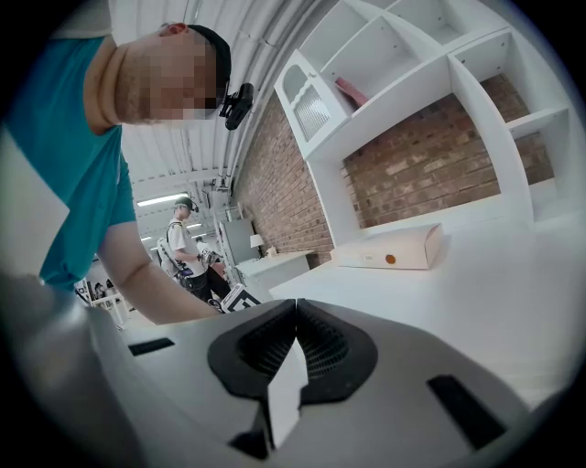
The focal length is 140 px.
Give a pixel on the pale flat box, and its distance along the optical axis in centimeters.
(389, 249), 30.2 centimetres
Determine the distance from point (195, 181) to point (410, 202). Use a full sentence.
Measured in 3D, the distance from point (195, 181) to point (410, 202) is 361.3 centimetres.
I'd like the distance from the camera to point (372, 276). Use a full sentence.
Relative to the camera, point (372, 276) sits at a depth of 32.2 centimetres.
